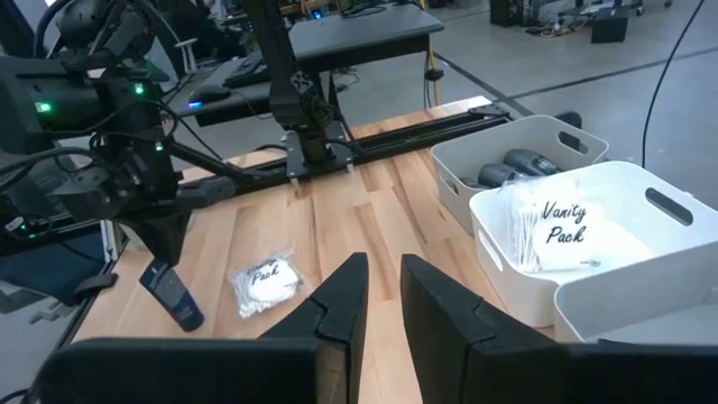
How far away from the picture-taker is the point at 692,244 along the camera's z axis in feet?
1.139

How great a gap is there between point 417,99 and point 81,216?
10.244ft

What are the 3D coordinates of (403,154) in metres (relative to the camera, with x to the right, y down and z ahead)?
(0.090, -0.096, 0.694)

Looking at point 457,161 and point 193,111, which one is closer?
point 457,161

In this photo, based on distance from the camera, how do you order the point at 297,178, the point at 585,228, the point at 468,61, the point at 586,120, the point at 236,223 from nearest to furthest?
the point at 585,228 < the point at 236,223 < the point at 297,178 < the point at 586,120 < the point at 468,61

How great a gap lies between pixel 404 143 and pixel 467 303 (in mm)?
644

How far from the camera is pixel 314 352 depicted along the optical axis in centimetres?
3.4

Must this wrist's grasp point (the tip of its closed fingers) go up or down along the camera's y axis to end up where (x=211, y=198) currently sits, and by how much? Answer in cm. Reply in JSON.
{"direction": "up", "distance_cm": 2.5}

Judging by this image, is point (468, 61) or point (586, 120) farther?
point (468, 61)

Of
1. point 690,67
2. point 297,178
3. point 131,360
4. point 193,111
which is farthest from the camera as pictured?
point 690,67

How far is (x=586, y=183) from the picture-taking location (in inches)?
16.08

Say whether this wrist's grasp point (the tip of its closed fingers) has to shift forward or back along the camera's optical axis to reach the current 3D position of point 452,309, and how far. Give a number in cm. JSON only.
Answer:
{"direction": "back", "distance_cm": 3.9}

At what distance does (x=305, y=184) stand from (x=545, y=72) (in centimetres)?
338.1

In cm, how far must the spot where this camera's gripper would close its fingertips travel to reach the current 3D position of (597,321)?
31.2

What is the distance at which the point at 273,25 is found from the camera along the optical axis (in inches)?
21.15

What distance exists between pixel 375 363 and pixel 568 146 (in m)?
0.398

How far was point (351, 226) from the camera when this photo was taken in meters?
0.547

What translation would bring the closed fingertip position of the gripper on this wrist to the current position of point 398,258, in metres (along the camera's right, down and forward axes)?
(0.045, 0.051, 0.363)

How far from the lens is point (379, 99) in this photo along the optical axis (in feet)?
11.087

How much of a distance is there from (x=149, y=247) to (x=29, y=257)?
1.197 metres

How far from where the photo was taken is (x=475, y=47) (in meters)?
4.288

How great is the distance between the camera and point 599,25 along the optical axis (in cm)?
353.6

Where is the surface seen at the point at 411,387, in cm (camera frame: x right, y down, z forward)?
(5.1, 16.8, 33.2)

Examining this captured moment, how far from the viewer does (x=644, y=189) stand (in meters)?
0.392

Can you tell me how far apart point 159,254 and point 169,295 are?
0.048 metres

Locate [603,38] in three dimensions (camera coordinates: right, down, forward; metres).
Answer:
(2.460, -1.651, 3.580)

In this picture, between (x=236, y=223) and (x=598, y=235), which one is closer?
(x=598, y=235)
